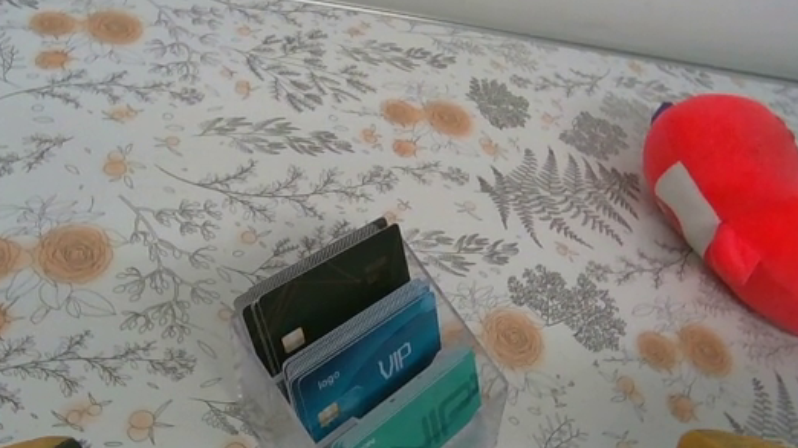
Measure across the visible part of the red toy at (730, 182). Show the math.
Physical size ≈ 18.2 cm
Edges: (694, 96), (792, 332)
Size in the image = √((792 - 694)² + (332 - 96)²) = 256 px
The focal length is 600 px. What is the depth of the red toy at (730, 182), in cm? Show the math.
Distance from the camera = focal length · physical size / size in the image = 600 · 18.2 / 256 = 42.7 cm
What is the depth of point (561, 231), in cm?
44.3
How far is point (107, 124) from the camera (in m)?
0.391
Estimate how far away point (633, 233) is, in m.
0.463
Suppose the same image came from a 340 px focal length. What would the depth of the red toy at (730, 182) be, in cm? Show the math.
Distance from the camera = focal length · physical size / size in the image = 340 · 18.2 / 256 = 24.2 cm
